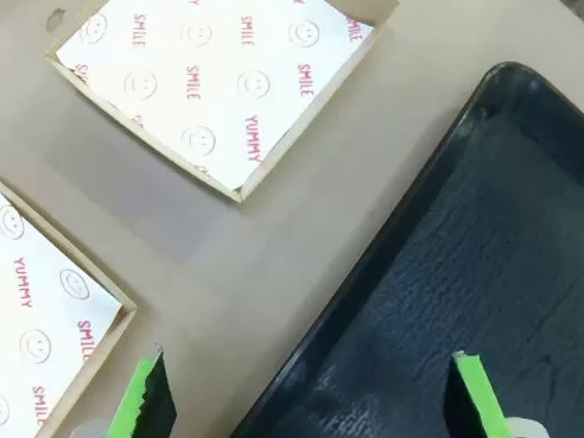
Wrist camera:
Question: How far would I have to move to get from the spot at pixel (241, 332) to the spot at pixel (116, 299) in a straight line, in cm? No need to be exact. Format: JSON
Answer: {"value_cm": 6}

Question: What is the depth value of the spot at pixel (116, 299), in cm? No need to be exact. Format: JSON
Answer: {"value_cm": 23}

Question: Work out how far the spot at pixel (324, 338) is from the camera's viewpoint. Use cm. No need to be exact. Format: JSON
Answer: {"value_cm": 23}

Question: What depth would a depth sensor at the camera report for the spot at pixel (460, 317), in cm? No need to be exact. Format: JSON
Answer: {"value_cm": 25}

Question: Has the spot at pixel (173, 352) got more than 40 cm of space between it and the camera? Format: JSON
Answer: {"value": false}

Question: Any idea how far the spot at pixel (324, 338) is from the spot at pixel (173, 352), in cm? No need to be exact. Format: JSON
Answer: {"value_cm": 7}

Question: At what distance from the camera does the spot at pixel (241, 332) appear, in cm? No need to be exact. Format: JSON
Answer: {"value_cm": 24}

